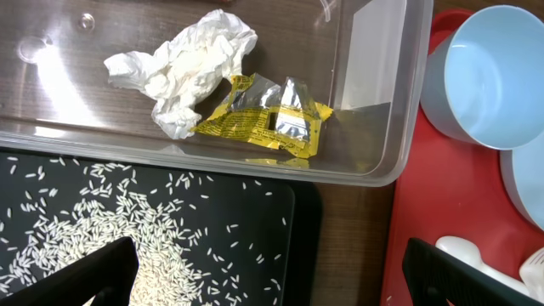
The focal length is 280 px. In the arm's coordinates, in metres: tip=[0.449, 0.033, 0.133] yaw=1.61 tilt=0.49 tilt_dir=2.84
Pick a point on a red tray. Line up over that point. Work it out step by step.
Red tray: pixel (452, 201)
Where the gripper would land: (241, 195)
Gap right in the image ≈ 0.211 m
Gap up in the image ≈ -0.011 m
Image right, in the arm's axes = (cos(yaw), sin(yaw)) = (cos(1.61), sin(1.61)) = (-0.039, 0.999)
Image up, in the arm's axes = (-sin(yaw), cos(yaw)) = (-0.999, -0.039)
Move = gap right · image right + gap up · image up = 0.211 · (-0.039, 0.999) + (-0.011) · (-0.999, -0.039) = (0.003, 0.211) m
Goal = tip + move = (0.449, 0.033) + (0.003, 0.211) = (0.452, 0.244) m
Distance to move = √(0.003² + 0.211²) = 0.211 m
Already lined up (within 0.02 m)? 0.211 ≥ 0.02, so no
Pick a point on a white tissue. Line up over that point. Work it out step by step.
White tissue: pixel (176, 76)
Where the gripper would land: (241, 195)
Gap right in the image ≈ -0.049 m
Gap up in the image ≈ 0.088 m
Image right, in the arm's axes = (cos(yaw), sin(yaw)) = (cos(1.61), sin(1.61)) = (-0.039, 0.999)
Image up, in the arm's axes = (-sin(yaw), cos(yaw)) = (-0.999, -0.039)
Move = gap right · image right + gap up · image up = -0.049 · (-0.039, 0.999) + 0.088 · (-0.999, -0.039) = (-0.086, -0.052) m
Goal = tip + move = (0.449, 0.033) + (-0.086, -0.052) = (0.363, -0.019) m
Distance to move = √((-0.086)² + (-0.052)²) = 0.100 m
Already lined up (within 0.02 m)? 0.100 ≥ 0.02, so no
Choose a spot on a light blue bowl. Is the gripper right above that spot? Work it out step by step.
Light blue bowl: pixel (488, 115)
Where the gripper would land: (241, 195)
Gap right in the image ≈ 0.247 m
Gap up in the image ≈ 0.076 m
Image right, in the arm's axes = (cos(yaw), sin(yaw)) = (cos(1.61), sin(1.61)) = (-0.039, 0.999)
Image up, in the arm's axes = (-sin(yaw), cos(yaw)) = (-0.999, -0.039)
Move = gap right · image right + gap up · image up = 0.247 · (-0.039, 0.999) + 0.076 · (-0.999, -0.039) = (-0.086, 0.244) m
Goal = tip + move = (0.449, 0.033) + (-0.086, 0.244) = (0.363, 0.277) m
Distance to move = √((-0.086)² + 0.244²) = 0.259 m
Lined up (within 0.02 m)? 0.259 ≥ 0.02, so no
